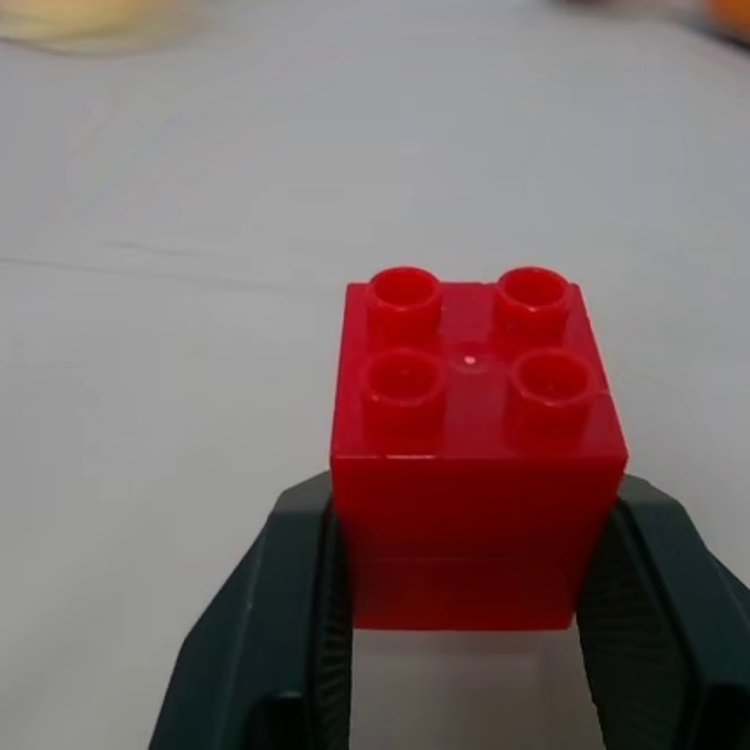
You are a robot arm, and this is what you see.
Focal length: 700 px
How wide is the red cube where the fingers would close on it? 30 mm
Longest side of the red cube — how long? 44 mm
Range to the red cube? 71 mm
